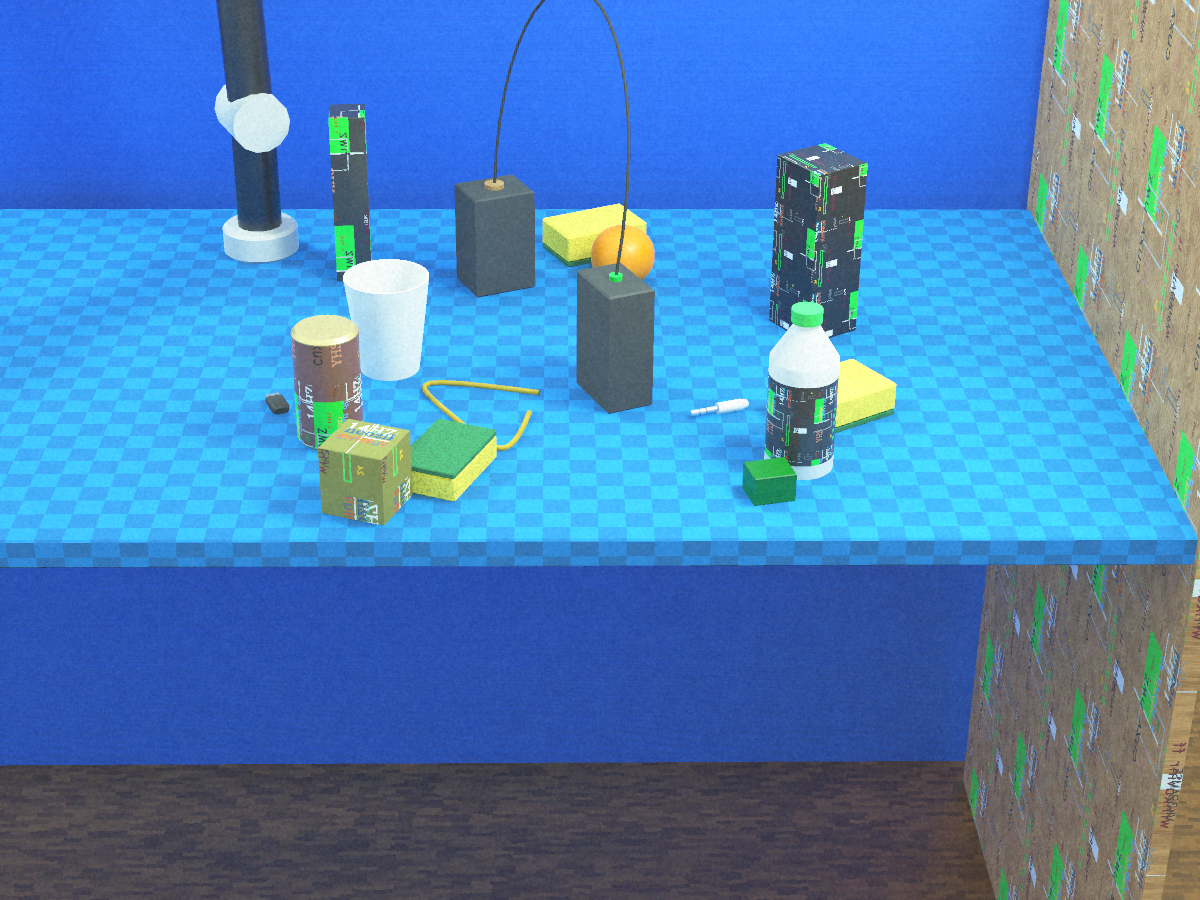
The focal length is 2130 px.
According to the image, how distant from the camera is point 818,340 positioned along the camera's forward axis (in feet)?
6.621

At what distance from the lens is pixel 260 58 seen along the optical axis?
7.941 ft

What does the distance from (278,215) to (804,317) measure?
78.4 cm

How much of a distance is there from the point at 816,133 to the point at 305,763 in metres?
1.205

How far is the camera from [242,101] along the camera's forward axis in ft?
7.965

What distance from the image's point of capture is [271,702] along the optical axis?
309.6 centimetres

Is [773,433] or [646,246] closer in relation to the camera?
[773,433]

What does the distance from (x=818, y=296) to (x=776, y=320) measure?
77 millimetres

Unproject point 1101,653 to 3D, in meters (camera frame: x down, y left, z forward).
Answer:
(0.222, -0.548, 2.331)

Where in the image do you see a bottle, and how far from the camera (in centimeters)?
(803, 395), 202.5 centimeters

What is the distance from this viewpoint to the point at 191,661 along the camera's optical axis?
10.039ft

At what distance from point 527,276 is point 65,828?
1.142 metres

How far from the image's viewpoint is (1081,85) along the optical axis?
95.11 inches

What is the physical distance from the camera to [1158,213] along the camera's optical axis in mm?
2108

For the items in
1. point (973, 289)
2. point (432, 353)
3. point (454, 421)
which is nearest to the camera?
point (454, 421)

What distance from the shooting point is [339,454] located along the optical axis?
1966mm

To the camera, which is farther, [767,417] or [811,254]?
[811,254]

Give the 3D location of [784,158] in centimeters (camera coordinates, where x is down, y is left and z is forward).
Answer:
(-31.2, -19.8, 228.6)
